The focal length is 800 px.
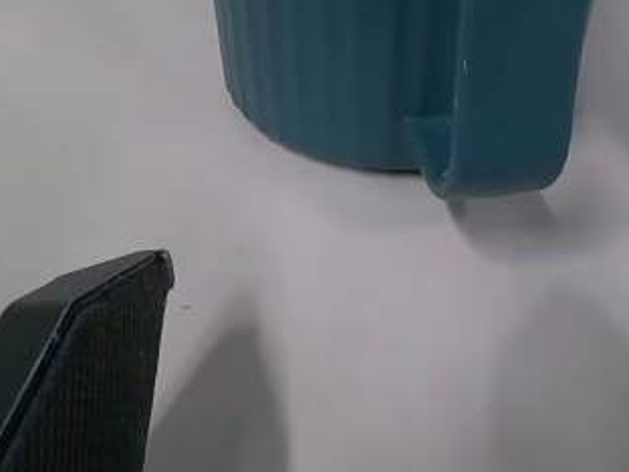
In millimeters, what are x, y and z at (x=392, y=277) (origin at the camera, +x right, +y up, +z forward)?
(13, -7, 131)

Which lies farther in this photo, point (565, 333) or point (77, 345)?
point (565, 333)

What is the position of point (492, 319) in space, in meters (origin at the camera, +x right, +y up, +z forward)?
(0.028, -0.013, 0.122)

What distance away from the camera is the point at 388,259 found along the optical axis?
0.439 ft

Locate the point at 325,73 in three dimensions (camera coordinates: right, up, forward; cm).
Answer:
(0.2, 2.8, 13.6)

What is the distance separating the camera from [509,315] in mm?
122

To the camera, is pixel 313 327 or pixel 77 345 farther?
pixel 313 327

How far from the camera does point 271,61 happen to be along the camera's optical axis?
5.70 inches

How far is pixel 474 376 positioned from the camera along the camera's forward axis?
0.114m

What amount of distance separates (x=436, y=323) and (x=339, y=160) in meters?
0.042

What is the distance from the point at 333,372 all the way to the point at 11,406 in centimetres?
5.8

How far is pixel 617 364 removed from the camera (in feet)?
0.373

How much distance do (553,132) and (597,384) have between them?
37 millimetres

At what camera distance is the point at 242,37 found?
149mm

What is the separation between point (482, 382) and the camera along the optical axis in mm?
113

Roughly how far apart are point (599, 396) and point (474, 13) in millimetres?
56

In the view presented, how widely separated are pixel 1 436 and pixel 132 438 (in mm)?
22

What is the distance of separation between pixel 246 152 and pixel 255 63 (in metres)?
0.019

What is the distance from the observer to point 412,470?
0.339ft

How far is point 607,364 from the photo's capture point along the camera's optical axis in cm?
11.4
